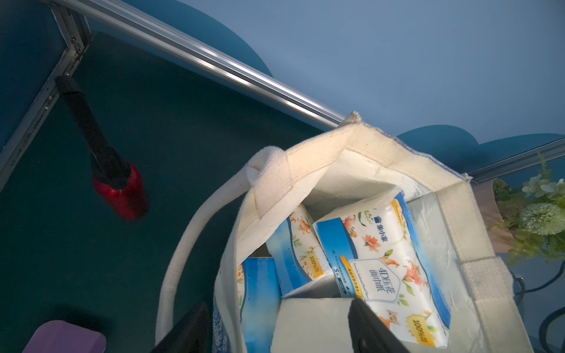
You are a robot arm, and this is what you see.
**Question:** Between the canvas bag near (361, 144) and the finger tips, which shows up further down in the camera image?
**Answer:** the finger tips

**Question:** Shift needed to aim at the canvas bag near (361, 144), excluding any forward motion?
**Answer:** 0.073 meters to the right, 0.041 meters up

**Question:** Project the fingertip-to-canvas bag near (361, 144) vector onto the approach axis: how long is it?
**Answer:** 0.111 meters

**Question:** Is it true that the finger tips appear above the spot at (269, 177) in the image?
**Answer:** no

